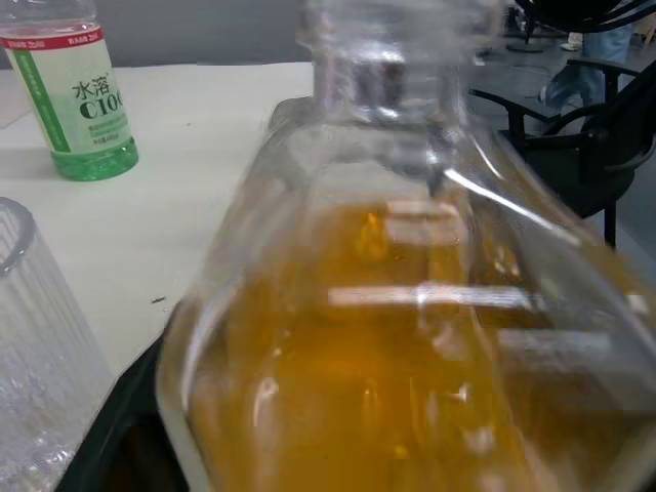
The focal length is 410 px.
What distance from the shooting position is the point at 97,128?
30.0 cm

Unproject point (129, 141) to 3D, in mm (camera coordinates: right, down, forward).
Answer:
(-161, -85, 329)

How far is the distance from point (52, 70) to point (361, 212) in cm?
27.2

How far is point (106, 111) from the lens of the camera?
301mm

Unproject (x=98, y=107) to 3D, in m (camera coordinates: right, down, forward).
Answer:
(-0.168, -0.103, 0.296)

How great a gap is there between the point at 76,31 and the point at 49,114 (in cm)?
6.0

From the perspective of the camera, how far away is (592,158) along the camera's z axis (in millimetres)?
856

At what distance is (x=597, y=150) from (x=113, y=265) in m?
0.951

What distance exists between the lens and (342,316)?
7.0cm

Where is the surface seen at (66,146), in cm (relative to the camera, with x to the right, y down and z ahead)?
(-19.3, -7.4, 29.7)

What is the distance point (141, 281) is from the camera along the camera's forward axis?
0.215 meters

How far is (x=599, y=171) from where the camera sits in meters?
0.892

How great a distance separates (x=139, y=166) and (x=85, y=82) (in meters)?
0.071

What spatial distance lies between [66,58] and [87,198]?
0.311 ft

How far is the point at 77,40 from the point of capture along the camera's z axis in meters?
0.273

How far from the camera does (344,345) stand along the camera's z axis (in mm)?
62

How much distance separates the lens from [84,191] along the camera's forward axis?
0.296 meters
